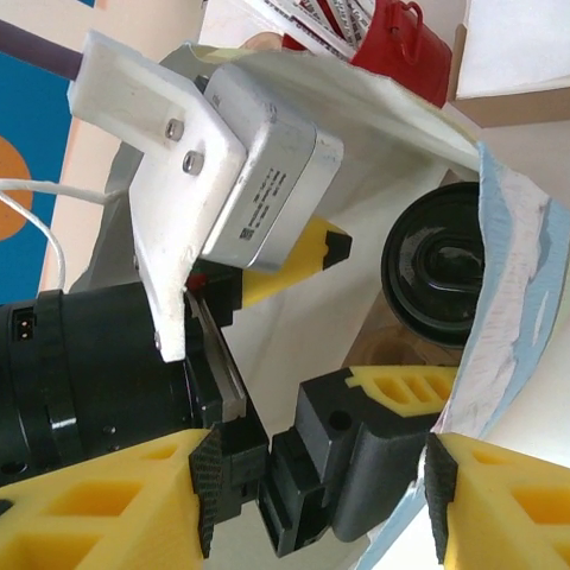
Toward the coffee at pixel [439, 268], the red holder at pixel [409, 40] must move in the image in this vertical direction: down.
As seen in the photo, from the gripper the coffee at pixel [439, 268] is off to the right.
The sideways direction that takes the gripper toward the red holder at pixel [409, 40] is right.
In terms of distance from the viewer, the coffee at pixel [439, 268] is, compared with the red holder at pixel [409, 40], closer.
